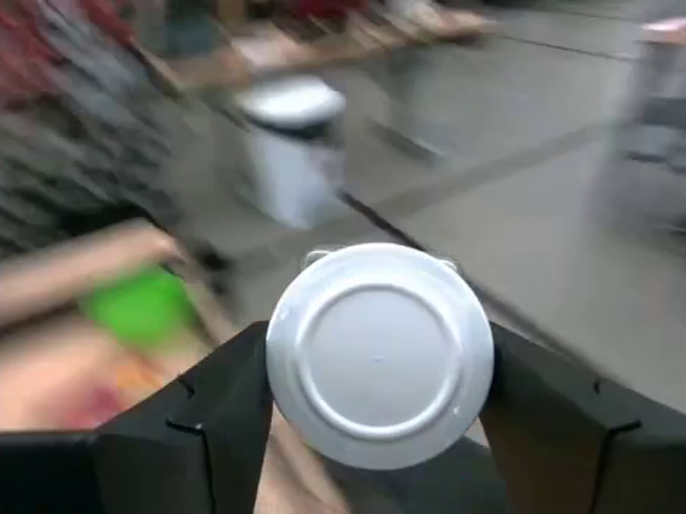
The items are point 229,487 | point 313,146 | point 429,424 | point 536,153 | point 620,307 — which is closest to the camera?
point 229,487

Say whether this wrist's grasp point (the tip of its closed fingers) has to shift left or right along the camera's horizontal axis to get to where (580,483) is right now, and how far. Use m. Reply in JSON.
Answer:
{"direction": "right", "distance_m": 0.027}

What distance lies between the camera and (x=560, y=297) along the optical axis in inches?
63.12

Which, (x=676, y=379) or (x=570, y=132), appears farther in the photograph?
(x=570, y=132)

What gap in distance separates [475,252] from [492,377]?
182.7cm

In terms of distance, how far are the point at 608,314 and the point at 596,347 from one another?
0.162 meters

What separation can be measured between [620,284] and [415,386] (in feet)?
5.932

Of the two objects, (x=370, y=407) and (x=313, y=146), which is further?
(x=313, y=146)

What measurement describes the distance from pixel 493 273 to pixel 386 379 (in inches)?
68.24

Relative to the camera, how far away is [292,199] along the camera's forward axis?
1.931m

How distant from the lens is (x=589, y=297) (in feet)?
5.220

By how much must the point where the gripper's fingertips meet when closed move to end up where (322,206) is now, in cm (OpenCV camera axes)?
(-9.9, -24.0, 190.1)

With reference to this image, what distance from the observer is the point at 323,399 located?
0.306 ft

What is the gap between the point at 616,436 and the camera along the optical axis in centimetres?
5.9

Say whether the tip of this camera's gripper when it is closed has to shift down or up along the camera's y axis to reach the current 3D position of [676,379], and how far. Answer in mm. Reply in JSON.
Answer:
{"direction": "down", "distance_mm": 324}

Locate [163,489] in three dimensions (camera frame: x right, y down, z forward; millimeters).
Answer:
(-19, 25, 48)

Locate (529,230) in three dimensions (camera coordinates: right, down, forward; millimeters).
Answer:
(769, -109, 1930)

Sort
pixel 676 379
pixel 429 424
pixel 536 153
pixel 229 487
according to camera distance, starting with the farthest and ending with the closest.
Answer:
pixel 536 153, pixel 676 379, pixel 429 424, pixel 229 487

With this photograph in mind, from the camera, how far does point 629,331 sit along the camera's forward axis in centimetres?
145.9

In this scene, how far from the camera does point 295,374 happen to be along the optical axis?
0.095m

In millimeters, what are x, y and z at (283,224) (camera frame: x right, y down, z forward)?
(-259, -139, 1991)

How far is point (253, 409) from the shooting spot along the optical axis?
0.081m

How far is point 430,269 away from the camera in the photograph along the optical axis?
0.097 metres

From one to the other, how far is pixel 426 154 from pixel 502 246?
799mm

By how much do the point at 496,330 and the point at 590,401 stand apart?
0.032 metres

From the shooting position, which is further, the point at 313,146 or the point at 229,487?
the point at 313,146

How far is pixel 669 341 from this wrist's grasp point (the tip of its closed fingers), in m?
1.652
